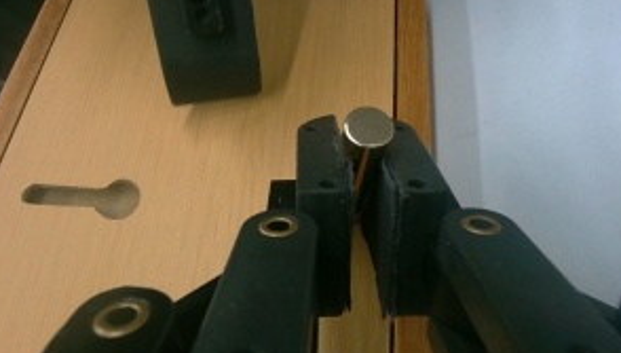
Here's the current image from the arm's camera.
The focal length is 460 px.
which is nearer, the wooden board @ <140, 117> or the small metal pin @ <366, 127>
The small metal pin is nearer.
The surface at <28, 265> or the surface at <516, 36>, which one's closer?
Pretty sure it's the surface at <28, 265>.
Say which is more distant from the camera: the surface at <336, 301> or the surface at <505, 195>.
The farther one is the surface at <505, 195>.
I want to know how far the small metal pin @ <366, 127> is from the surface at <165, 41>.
I'd say 6.9cm.
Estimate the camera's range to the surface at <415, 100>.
12.8cm, roughly.
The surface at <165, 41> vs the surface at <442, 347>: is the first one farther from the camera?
Yes
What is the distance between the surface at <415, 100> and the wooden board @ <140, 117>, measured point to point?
About 7.9cm.
